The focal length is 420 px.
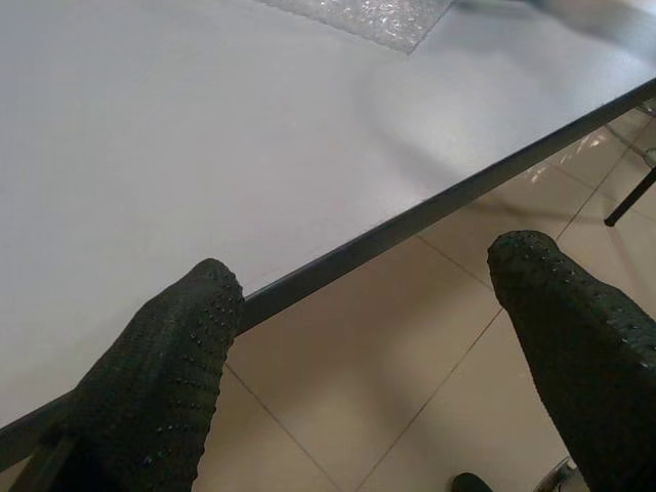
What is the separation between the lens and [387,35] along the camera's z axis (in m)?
0.195

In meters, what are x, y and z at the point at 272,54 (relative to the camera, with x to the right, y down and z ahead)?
(-0.026, -0.082, 0.180)

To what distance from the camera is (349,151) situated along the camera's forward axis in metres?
0.152

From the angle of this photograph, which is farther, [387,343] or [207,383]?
[387,343]

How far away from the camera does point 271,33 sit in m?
0.186

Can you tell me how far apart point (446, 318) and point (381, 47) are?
2.629 feet

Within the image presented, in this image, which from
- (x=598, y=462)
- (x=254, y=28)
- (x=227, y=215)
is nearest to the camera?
(x=598, y=462)

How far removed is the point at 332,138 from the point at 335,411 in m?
0.734

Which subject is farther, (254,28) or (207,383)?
(254,28)

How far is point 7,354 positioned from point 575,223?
4.189 feet

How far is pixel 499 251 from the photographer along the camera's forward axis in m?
0.096

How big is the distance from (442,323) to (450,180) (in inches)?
31.60

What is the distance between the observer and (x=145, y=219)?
0.413 ft

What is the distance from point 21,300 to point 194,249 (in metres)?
0.046

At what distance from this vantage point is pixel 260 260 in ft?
0.403

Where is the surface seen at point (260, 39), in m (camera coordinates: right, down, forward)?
(-0.032, -0.090, 0.182)

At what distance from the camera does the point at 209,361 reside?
0.255 feet

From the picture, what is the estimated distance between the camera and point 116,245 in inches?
4.70

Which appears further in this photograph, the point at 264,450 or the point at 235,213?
the point at 264,450

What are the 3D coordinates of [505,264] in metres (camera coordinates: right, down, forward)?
(0.038, 0.004, 0.093)

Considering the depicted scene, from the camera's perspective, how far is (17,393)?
87 mm

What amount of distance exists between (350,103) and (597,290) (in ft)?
0.396

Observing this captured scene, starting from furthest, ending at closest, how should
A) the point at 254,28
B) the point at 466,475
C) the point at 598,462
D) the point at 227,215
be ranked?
the point at 466,475
the point at 254,28
the point at 227,215
the point at 598,462
